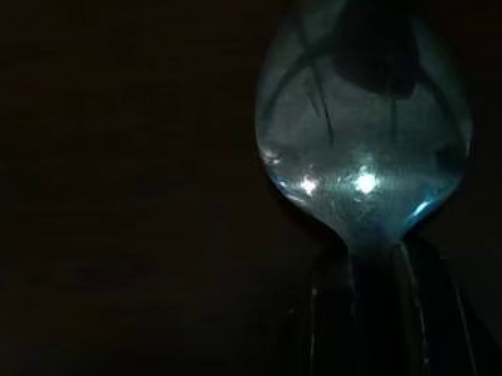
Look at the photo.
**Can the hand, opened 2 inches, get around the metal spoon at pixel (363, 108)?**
Yes

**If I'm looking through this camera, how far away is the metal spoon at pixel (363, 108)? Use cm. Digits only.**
9.9

